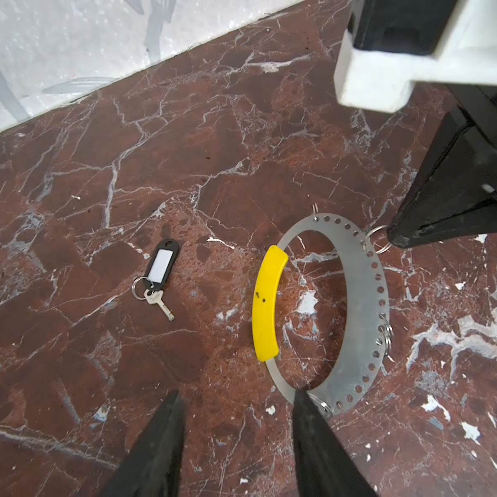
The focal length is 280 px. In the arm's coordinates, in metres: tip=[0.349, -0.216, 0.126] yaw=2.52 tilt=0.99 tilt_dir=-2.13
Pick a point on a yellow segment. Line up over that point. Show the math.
Yellow segment: at (267, 349)
Spot straight below the gripper: (250, 413)
Gap right in the picture ≈ 0.014 m
Gap up in the picture ≈ 0.040 m
Picture right, in the arm's axes = (cos(yaw), sin(yaw)) = (cos(2.52), sin(2.52)) = (-0.813, 0.582)
Picture up, in the arm's axes = (-sin(yaw), cos(yaw)) = (-0.582, -0.813)
Move = gap right × picture right + gap up × picture up = 0.014 × (-0.813, 0.582) + 0.040 × (-0.582, -0.813) = (-0.035, -0.024) m
Goal = tip + move = (0.349, -0.216) + (-0.035, -0.024) = (0.314, -0.240) m
Length of the move = √((-0.035)² + (-0.024)²) = 0.042 m
Lined up to begin with (within 0.02 m)? 0.042 ≥ 0.02, so no
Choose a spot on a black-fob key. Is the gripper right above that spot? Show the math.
Black-fob key: at (162, 261)
Spot straight below the gripper: (250, 413)
Gap right in the picture ≈ -0.075 m
Gap up in the picture ≈ 0.113 m
Picture right, in the arm's axes = (cos(yaw), sin(yaw)) = (cos(2.52), sin(2.52)) = (-0.813, 0.582)
Picture up, in the arm's axes = (-sin(yaw), cos(yaw)) = (-0.582, -0.813)
Move = gap right × picture right + gap up × picture up = -0.075 × (-0.813, 0.582) + 0.113 × (-0.582, -0.813) = (-0.005, -0.136) m
Goal = tip + move = (0.349, -0.216) + (-0.005, -0.136) = (0.344, -0.352) m
Length of the move = √((-0.005)² + (-0.136)²) = 0.136 m
Lined up (within 0.02 m)? 0.136 ≥ 0.02, so no
